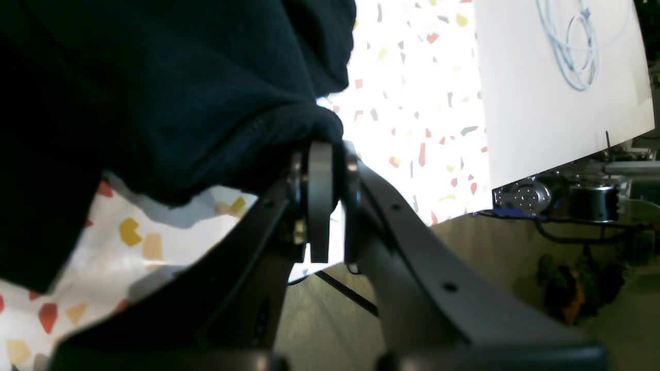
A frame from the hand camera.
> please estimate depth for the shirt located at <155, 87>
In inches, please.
4.1
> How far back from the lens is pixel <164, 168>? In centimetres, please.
10.7
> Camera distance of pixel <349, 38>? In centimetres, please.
18.0
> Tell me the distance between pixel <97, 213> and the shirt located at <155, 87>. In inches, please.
2.7
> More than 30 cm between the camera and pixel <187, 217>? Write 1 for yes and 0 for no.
0
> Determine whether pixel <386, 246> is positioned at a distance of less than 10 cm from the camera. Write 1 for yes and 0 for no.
1
